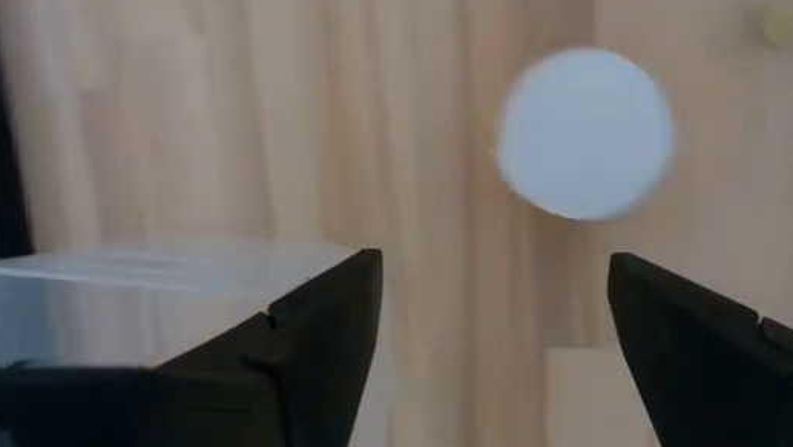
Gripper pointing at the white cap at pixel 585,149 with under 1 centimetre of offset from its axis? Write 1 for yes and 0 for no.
0
